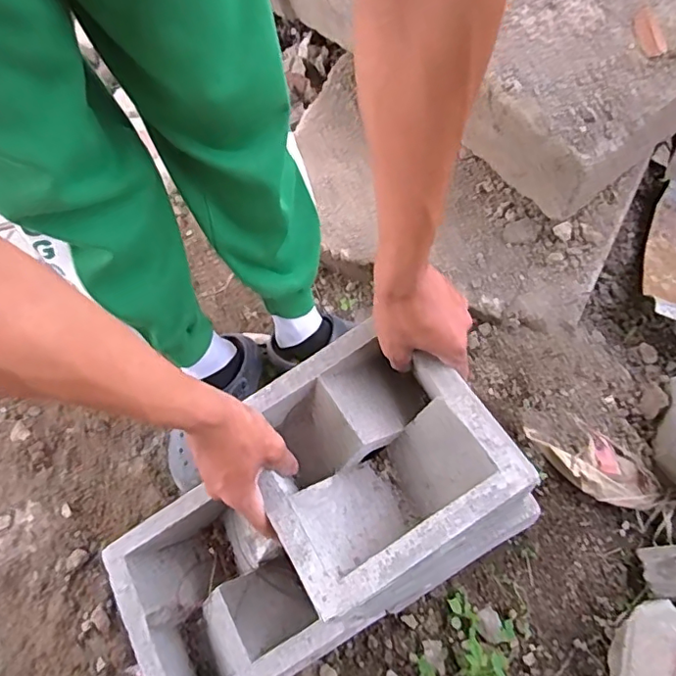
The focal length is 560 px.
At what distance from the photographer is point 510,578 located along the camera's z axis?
755mm

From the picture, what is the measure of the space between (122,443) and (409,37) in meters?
0.841

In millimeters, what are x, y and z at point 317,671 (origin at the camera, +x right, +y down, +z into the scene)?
(-27, 456, 761)

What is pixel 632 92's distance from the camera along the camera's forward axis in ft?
2.398

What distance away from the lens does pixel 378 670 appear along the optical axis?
743 mm

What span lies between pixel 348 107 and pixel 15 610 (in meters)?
1.017

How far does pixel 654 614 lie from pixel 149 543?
0.599 meters

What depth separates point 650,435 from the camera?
2.575 feet

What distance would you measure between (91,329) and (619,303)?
32.30 inches

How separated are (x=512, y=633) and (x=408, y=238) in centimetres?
58.6

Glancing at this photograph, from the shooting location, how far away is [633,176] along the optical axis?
86.6 cm

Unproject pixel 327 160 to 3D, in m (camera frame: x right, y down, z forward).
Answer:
(-0.019, -0.322, 1.008)

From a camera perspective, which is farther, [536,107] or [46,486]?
[46,486]

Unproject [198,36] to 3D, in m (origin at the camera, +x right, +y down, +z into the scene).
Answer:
(-0.128, -0.277, 0.512)

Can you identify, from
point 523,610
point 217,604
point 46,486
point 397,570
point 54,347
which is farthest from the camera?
point 46,486

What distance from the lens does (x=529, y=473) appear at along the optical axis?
1.422 feet

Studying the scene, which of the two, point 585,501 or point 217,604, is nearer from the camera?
point 217,604

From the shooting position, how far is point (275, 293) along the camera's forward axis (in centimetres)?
79.7

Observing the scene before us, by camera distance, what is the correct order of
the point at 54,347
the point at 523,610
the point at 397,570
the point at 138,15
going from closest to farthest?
the point at 54,347 → the point at 397,570 → the point at 138,15 → the point at 523,610

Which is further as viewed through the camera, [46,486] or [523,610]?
[46,486]

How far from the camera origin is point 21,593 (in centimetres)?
87.4

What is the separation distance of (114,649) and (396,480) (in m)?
0.604

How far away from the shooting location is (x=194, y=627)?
58.0 centimetres
